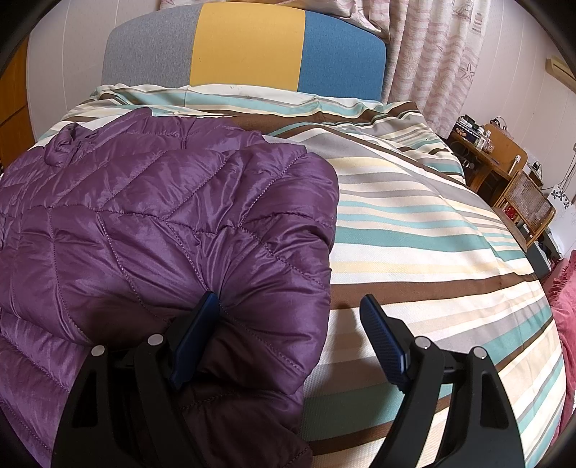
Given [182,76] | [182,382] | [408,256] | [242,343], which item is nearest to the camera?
[182,382]

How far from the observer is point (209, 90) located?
55.8 cm

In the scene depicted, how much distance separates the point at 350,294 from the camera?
0.439 feet

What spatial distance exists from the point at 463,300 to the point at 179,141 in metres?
0.28

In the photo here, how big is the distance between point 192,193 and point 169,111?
0.51 m

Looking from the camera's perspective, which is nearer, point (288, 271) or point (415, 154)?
point (288, 271)

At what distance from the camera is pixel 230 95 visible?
1.904ft

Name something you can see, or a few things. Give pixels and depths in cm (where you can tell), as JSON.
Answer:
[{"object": "purple puffer jacket", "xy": [151, 223], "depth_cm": 11.5}, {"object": "grey-yellow-blue headboard", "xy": [244, 47]}, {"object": "wooden chair", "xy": [527, 199]}]

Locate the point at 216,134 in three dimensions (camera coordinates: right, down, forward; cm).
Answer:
(-6.4, -9.6, 17.6)

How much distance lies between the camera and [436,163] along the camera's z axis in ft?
1.68

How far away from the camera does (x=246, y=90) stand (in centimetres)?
60.0

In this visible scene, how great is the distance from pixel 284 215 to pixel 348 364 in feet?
0.30

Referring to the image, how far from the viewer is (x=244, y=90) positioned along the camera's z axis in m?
0.60

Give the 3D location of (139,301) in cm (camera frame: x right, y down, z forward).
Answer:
(-7.8, 3.1, 9.3)

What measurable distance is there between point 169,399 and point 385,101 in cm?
112.6

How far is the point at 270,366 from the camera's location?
79 millimetres

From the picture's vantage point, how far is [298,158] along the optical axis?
0.16 meters

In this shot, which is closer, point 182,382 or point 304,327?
point 182,382
